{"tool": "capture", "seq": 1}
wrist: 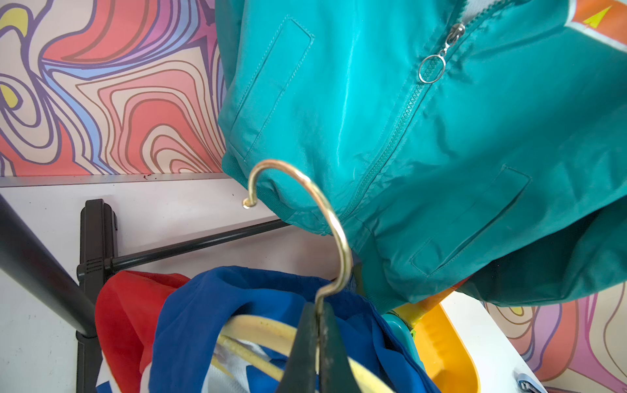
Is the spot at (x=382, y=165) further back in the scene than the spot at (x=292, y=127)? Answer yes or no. Yes.
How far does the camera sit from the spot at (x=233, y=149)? The depth is 8.3 inches.
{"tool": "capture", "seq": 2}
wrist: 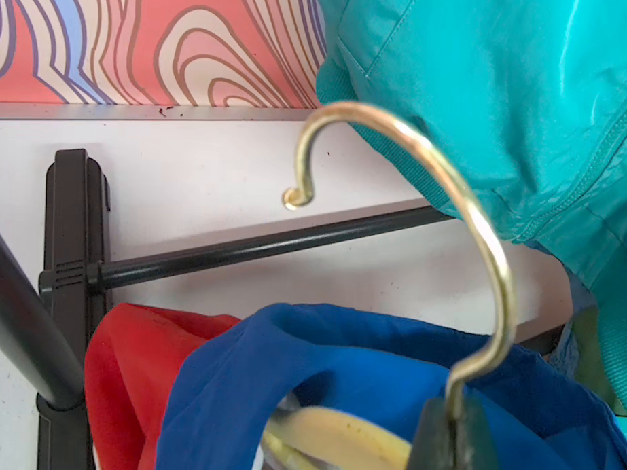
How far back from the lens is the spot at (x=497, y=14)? It's roughly 6.7 inches from the lens.
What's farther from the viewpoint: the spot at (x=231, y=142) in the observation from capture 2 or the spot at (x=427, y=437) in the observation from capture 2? The spot at (x=231, y=142) in the observation from capture 2 is farther.
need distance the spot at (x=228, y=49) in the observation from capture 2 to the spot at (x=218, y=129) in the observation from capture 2 It's about 3.3 inches.
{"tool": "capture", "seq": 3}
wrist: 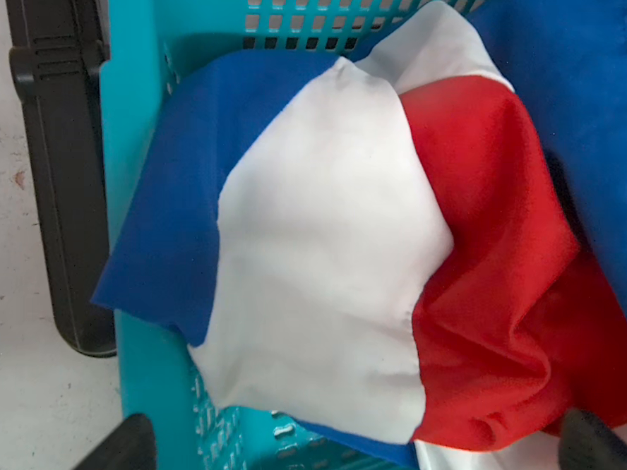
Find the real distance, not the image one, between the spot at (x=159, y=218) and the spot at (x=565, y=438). They're about 4.3 inches apart.
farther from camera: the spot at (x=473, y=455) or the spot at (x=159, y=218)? The more distant is the spot at (x=473, y=455).
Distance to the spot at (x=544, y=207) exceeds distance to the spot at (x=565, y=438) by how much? Around 2.2 inches deeper.
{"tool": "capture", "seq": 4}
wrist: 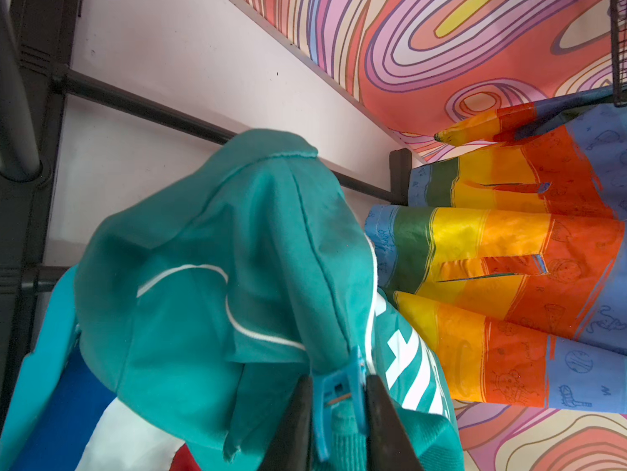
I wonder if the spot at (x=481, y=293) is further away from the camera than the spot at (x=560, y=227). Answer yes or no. Yes.
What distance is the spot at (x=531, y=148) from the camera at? Its depth is about 15.4 inches.
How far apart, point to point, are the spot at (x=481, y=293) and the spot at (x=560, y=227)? About 4.2 inches apart.
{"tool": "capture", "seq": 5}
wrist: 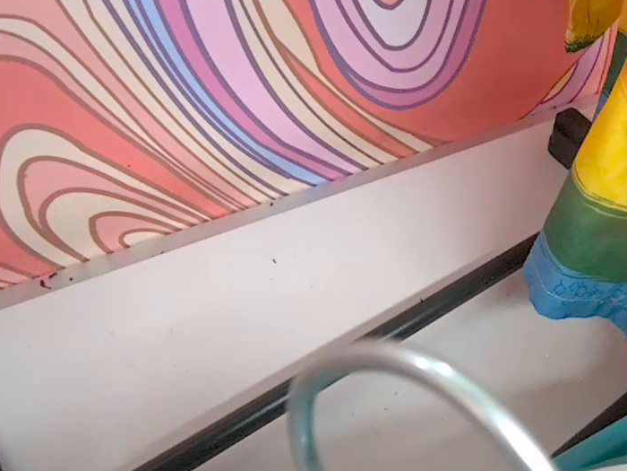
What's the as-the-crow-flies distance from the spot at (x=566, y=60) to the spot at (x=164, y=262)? approx 18.0 inches
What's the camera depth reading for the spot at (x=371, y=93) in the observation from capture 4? 22.6 inches.
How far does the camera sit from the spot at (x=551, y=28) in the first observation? Looks like 6.2 inches.
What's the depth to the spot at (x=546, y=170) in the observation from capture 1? Roughly 6.4 inches.
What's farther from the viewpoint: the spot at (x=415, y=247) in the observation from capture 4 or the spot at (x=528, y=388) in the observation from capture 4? Farther: the spot at (x=415, y=247) in the observation from capture 4
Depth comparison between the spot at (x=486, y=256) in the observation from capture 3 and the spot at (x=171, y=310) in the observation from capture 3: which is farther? My answer is the spot at (x=486, y=256) in the observation from capture 3.
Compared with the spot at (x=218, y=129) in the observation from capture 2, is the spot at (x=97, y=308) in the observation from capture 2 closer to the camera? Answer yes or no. Yes.
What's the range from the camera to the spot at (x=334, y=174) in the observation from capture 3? About 6.5 inches from the camera.
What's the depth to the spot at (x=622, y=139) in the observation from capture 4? Approximately 12.2 inches.
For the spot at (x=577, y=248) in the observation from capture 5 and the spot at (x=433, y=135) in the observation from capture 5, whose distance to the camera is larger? That's the spot at (x=433, y=135) in the observation from capture 5.
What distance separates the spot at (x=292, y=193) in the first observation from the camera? The camera is 9.5 inches from the spot at (x=292, y=193) in the first observation.
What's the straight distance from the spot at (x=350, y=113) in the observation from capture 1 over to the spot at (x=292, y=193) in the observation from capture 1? About 3.8 inches, straight-line.
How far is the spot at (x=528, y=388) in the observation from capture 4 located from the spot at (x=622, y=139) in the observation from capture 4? I get 12.0 inches.
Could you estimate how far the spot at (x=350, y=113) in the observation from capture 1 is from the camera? I'd say 7.9 inches.
